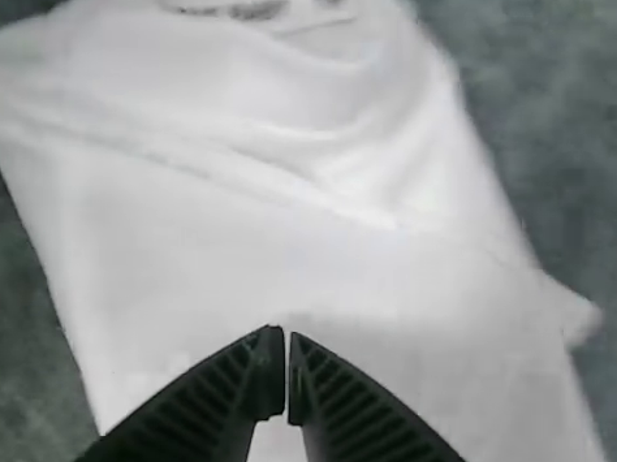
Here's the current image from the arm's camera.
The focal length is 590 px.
deeper object, the point at column 168, row 401 vs the point at column 91, row 73: point at column 91, row 73
greater camera distance (the point at column 310, row 203, the point at column 323, row 424): point at column 310, row 203
lens-to-point at column 535, row 306 distance (cm): 15.0
depth reading for the point at column 453, row 172 (cm): 13.9
lens-to-point at column 244, row 376 distance (cm): 10.8
